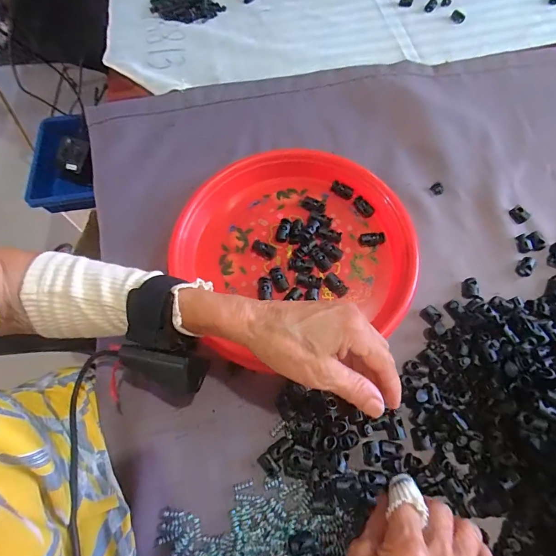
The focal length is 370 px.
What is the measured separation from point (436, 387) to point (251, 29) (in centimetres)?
57.0

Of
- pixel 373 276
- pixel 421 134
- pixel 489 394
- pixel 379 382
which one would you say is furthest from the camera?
pixel 421 134

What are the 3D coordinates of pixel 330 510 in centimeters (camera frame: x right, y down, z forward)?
(4.5, 19.4, 31.0)

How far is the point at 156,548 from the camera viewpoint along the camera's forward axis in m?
0.313

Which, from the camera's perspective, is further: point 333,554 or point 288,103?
point 288,103

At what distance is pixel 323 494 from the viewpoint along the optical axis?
0.311 m

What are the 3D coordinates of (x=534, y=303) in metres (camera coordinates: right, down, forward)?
(0.262, 0.026, 0.369)

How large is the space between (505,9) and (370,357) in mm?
634

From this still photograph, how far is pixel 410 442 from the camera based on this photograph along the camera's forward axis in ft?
1.100

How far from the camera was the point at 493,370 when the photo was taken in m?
0.332

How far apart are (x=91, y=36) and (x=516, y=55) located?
0.756 m

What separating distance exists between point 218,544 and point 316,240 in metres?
0.295

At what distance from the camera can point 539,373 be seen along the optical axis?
316 mm

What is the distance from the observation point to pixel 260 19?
0.570 metres

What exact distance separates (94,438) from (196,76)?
19.02 inches

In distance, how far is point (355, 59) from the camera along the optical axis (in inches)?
21.09

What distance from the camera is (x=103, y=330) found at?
0.299 m

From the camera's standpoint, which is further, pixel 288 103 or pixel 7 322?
pixel 288 103

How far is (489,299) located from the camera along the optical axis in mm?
380

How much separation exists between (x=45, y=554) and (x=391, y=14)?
29.31 inches

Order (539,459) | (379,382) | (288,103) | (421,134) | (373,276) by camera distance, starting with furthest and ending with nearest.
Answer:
(288,103) → (421,134) → (373,276) → (539,459) → (379,382)

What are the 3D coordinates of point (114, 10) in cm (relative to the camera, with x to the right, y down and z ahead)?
(-27.3, -44.8, 60.6)

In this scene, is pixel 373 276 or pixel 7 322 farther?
pixel 373 276
